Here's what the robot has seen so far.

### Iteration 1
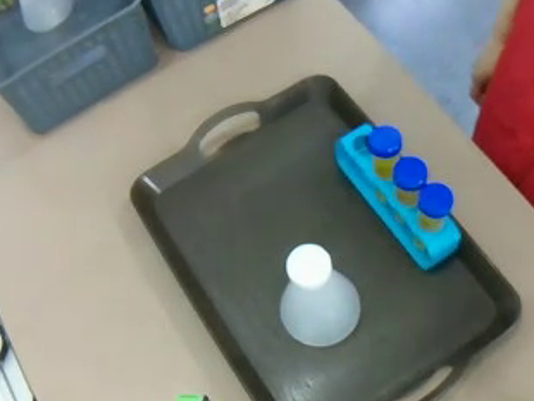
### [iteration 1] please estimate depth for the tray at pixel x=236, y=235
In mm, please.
I'd estimate 712 millimetres.


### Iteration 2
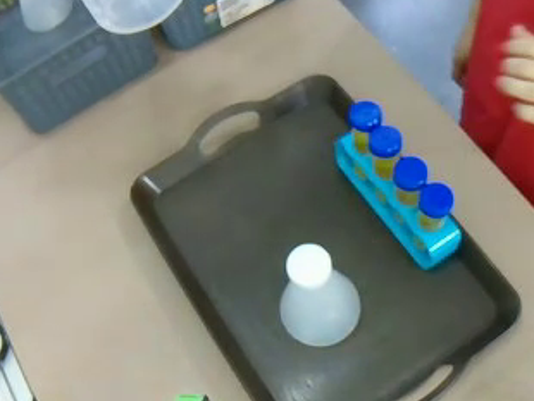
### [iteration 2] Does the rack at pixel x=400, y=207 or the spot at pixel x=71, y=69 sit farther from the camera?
I think the spot at pixel x=71, y=69.

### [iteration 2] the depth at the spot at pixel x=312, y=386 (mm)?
Depth: 622 millimetres.

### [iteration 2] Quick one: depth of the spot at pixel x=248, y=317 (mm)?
The spot at pixel x=248, y=317 sits about 666 millimetres away.

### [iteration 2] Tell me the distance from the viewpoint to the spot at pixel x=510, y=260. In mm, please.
Somewhere near 650 millimetres.

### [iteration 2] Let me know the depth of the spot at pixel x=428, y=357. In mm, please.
It's about 616 millimetres away.

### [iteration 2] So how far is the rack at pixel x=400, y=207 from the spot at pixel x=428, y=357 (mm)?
That's roughly 158 millimetres.

